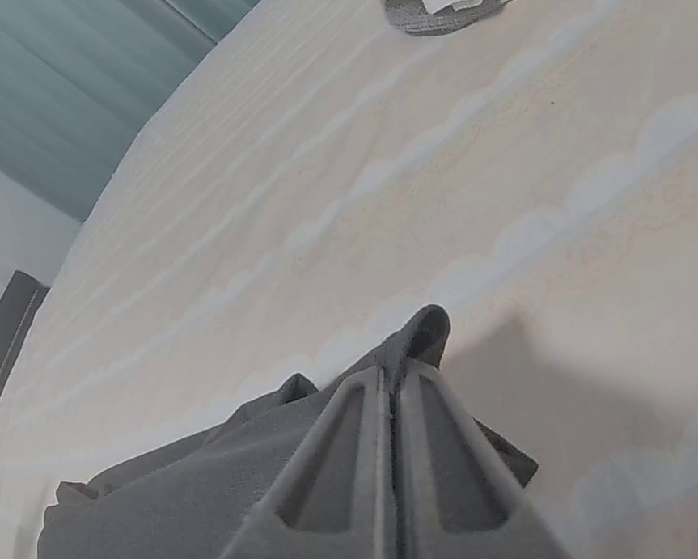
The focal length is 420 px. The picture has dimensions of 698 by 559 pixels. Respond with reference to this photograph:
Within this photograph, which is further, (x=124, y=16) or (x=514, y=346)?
(x=124, y=16)

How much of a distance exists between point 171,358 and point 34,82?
2096mm

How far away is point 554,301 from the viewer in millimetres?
113

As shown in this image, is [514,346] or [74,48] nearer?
[514,346]

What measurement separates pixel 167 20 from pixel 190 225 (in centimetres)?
145.7

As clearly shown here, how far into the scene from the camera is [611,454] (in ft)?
0.290

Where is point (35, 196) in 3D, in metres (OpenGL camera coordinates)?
(-1.899, 0.378, -2.200)

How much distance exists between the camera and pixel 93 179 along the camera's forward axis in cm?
209.8

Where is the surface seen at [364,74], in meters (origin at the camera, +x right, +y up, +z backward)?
(0.009, 0.138, -0.261)

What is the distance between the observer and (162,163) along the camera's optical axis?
0.667 meters

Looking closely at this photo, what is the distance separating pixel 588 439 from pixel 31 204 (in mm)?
2878

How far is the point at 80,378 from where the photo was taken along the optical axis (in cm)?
43.4

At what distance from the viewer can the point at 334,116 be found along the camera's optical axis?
0.266m

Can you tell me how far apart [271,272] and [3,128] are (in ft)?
8.173

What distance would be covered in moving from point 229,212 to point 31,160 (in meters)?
2.422

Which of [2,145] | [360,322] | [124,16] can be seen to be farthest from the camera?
[2,145]

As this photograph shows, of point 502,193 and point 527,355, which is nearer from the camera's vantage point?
point 527,355

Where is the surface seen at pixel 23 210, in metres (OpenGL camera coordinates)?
(-1.915, 0.281, -2.129)

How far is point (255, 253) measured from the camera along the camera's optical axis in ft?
0.846

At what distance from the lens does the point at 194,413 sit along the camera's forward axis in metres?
0.231

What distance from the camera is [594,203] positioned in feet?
0.371

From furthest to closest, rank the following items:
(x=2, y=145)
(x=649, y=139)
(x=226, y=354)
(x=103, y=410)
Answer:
(x=2, y=145), (x=103, y=410), (x=226, y=354), (x=649, y=139)

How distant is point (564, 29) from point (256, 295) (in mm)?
205
